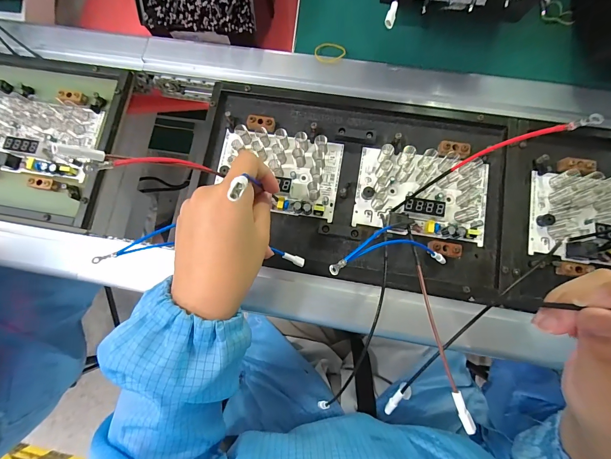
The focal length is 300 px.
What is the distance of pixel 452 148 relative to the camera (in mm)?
324

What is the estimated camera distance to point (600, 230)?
0.956 ft

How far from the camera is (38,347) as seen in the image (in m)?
0.541

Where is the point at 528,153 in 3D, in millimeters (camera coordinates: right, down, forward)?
(242, -82, 322)

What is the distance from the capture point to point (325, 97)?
0.354m

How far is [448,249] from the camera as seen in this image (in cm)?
30.4

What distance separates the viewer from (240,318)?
0.715 ft

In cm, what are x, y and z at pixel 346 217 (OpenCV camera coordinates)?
(4.5, -1.3, 32.4)

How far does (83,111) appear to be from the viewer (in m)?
0.358

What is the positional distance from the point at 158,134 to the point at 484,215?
0.575 meters

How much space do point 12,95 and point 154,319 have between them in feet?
1.235

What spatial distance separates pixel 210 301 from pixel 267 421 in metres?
0.270

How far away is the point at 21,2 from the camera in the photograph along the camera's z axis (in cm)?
39.2

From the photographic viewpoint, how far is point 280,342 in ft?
1.536

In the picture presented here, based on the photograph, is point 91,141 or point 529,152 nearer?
point 529,152

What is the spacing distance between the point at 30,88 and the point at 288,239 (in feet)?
1.236

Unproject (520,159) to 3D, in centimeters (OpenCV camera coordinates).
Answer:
(23.3, -7.5, 32.1)

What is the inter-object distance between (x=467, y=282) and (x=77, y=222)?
42.4 cm

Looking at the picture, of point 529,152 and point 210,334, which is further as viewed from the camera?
point 529,152

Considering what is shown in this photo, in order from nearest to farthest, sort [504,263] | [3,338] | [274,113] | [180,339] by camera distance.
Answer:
[180,339], [504,263], [274,113], [3,338]

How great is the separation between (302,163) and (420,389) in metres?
0.354

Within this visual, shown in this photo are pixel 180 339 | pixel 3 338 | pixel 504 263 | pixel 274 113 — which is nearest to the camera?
pixel 180 339

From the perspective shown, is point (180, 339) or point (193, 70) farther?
point (193, 70)
